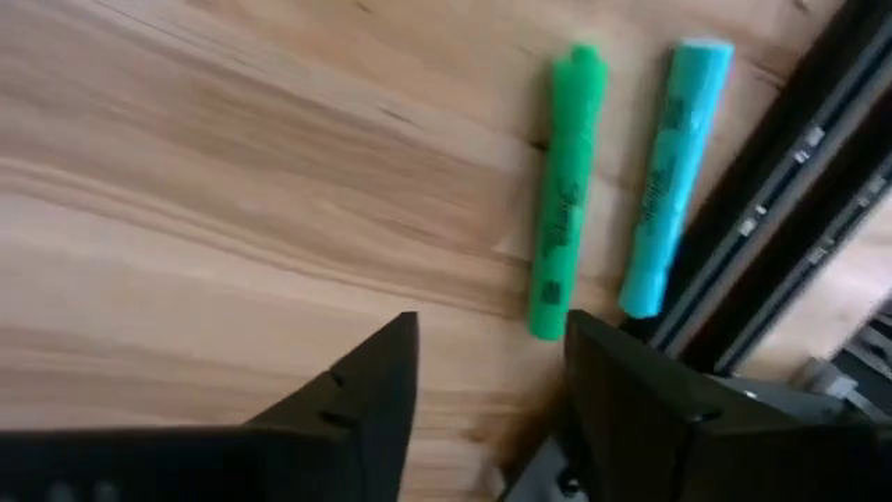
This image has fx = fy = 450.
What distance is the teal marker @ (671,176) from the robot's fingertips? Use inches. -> The teal marker @ (671,176) is 4.6 in away.
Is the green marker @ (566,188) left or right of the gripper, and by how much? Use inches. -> It's 1.3 in to the right.
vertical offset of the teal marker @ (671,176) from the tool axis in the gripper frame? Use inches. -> It's 0.8 in up in the gripper's frame.
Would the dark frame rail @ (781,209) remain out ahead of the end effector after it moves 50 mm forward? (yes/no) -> yes
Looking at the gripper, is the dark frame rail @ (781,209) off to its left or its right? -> Going by the photo, right.
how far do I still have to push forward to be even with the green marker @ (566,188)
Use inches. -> The green marker @ (566,188) is 2.9 in ahead.
